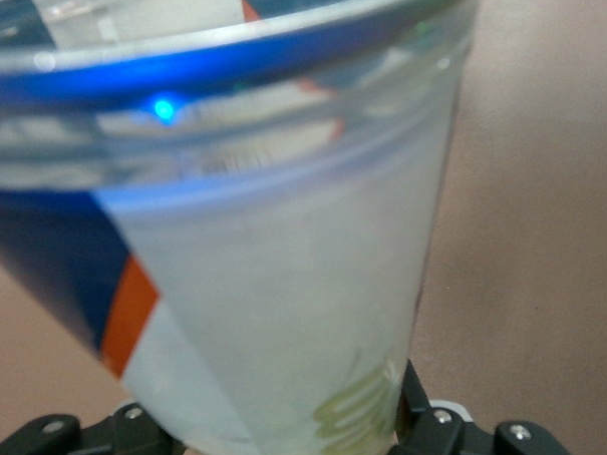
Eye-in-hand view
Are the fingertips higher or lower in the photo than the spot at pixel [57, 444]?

Higher

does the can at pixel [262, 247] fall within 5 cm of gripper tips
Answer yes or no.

No

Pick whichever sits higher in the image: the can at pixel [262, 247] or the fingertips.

The can at pixel [262, 247]

